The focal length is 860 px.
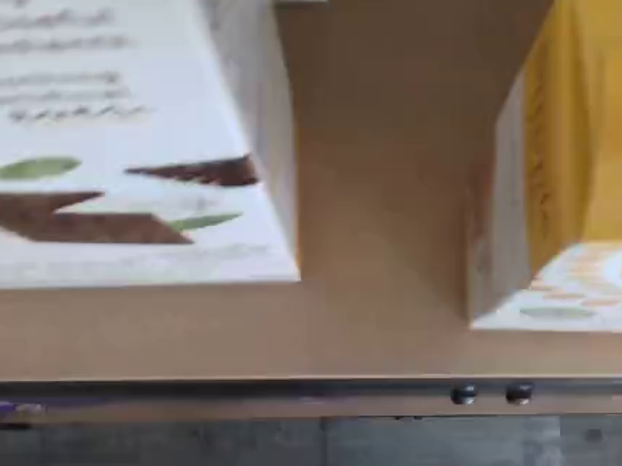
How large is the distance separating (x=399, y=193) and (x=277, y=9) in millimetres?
74

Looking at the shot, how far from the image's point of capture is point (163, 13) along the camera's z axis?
0.100 m

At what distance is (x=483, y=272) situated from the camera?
9.16 inches

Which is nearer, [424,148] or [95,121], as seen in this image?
[95,121]

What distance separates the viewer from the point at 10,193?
6.33 inches

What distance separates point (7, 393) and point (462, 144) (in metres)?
0.180

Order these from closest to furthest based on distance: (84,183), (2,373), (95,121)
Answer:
(95,121), (84,183), (2,373)

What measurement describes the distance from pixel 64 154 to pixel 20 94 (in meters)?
0.024

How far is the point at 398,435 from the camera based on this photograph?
0.969 meters

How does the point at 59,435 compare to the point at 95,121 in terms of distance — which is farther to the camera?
the point at 59,435

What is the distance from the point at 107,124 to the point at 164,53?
0.024 m

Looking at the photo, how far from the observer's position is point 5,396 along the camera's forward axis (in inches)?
12.52

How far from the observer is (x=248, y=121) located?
5.61 inches

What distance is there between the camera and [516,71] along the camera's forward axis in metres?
0.283

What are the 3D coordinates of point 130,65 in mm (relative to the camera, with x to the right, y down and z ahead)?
(-22, -21, 112)

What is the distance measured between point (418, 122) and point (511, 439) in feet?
2.472

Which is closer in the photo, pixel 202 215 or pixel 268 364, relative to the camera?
pixel 202 215

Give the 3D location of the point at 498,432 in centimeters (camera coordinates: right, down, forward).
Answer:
(21.2, 22.5, 96.1)

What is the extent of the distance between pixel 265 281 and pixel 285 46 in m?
0.078

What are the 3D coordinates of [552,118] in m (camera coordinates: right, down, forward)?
(0.042, -0.020, 0.150)

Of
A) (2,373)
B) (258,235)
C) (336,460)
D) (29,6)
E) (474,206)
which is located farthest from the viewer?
(336,460)

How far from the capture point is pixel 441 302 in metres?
0.268

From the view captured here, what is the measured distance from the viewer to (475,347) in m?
0.265
